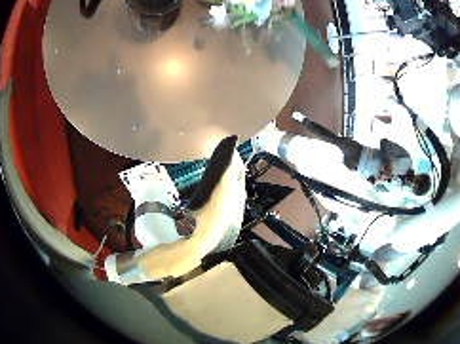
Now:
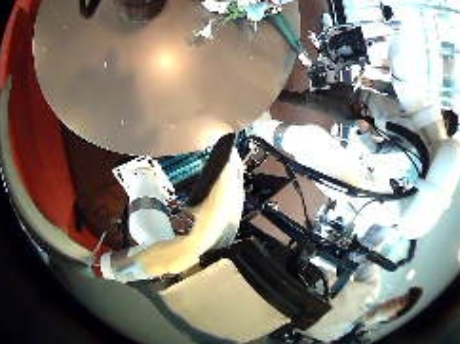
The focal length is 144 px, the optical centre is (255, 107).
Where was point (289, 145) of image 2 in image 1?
[294, 156]
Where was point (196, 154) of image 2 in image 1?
[202, 163]
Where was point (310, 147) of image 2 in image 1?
[315, 159]
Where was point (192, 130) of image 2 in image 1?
[198, 136]
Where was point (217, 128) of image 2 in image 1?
[222, 133]
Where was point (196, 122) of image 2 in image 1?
[203, 129]
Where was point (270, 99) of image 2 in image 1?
[277, 107]
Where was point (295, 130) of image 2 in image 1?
[300, 141]
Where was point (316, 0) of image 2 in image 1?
[320, 8]
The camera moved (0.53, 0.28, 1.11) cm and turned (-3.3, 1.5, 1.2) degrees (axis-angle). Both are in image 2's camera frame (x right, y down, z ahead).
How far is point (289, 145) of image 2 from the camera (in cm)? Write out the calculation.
In image 1: (294, 156)
Lens distortion: small
Corrected for the turn = (294, 156) rotated by (3.3, -1.5, -1.2) degrees = (290, 146)
Parallax in x = 290 − 289 = 1 px, too small to triangulate
Depth ≈ 40.4 cm
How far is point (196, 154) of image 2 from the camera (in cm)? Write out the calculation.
In image 1: (202, 163)
Lens distortion: small
Corrected for the turn = (202, 163) rotated by (3.3, -1.5, -1.2) degrees = (200, 155)
Parallax in x = 200 − 196 = 4 px, too small to triangulate
Depth ≈ 43.3 cm
